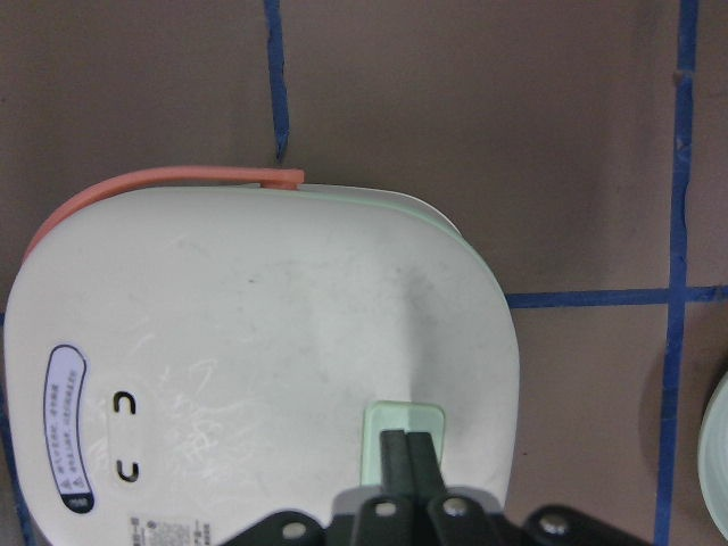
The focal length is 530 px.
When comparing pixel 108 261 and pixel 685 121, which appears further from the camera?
pixel 685 121

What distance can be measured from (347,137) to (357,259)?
18.8 centimetres

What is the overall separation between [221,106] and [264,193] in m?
0.18

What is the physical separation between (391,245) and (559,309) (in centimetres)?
21.3

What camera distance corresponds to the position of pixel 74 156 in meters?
0.35

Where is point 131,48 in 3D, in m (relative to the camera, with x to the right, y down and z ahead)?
(-0.153, -0.142, 0.335)

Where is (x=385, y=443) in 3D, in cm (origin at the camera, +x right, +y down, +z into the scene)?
(0.4, 5.0, 15.2)

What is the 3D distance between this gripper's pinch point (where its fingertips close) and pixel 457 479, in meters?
0.02

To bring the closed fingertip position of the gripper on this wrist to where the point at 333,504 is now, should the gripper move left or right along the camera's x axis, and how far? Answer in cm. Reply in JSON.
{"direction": "left", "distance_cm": 2.3}

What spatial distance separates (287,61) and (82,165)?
157 millimetres

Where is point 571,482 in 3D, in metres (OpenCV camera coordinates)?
(0.139, 0.148, 0.363)

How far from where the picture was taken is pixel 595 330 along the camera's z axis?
340 millimetres

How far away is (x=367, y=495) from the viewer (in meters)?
0.17

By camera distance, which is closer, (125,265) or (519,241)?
(125,265)

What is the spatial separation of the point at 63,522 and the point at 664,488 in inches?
14.11

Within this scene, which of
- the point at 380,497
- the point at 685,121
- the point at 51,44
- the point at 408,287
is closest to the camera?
the point at 380,497

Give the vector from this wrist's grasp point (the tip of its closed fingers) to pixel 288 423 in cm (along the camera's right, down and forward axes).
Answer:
(-3.7, -1.0, 1.0)

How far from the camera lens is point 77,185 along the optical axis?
0.36 m

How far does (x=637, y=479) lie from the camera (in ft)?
1.17

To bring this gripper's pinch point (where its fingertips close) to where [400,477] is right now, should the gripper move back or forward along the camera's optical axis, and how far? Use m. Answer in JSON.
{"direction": "back", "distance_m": 0.029}

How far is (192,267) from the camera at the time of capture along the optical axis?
0.543 ft

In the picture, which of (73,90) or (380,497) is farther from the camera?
(73,90)

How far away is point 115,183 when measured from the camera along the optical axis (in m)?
0.20

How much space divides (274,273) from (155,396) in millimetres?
58

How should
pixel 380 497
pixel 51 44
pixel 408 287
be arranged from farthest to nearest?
pixel 51 44 > pixel 408 287 > pixel 380 497

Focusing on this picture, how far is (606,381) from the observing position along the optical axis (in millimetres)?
346

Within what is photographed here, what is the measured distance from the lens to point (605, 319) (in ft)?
1.11
